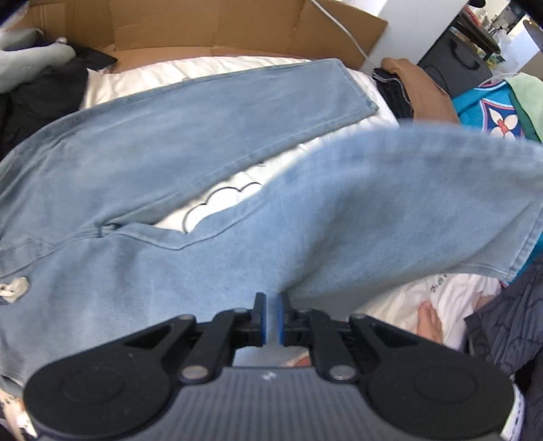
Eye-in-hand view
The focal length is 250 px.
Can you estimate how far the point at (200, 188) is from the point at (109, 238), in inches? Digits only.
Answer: 6.0
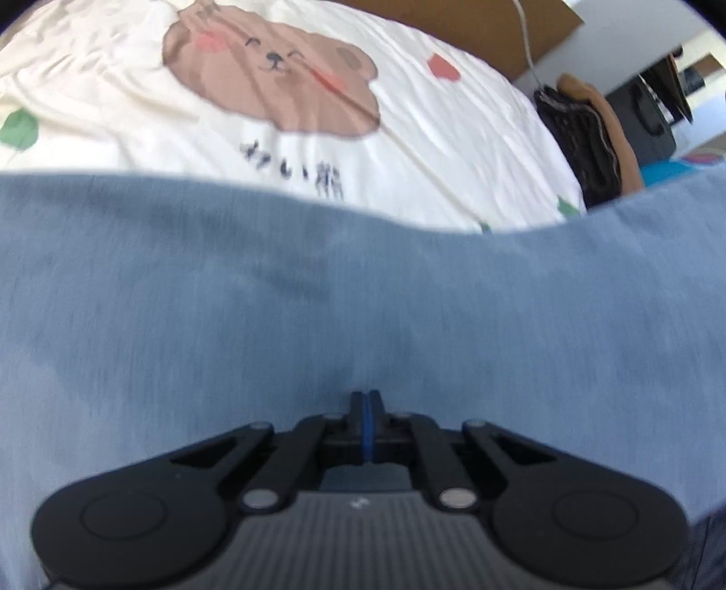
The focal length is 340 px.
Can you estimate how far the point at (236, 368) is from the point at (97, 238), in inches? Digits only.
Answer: 3.6
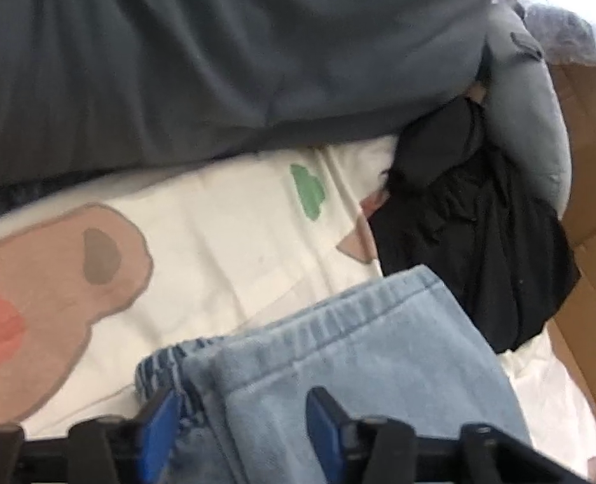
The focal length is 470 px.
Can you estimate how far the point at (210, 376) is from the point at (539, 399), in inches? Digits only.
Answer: 16.9
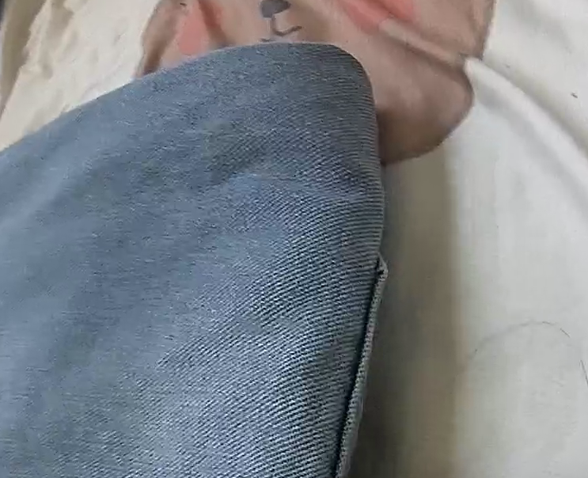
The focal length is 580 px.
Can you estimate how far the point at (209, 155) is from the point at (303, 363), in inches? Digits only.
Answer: 2.3
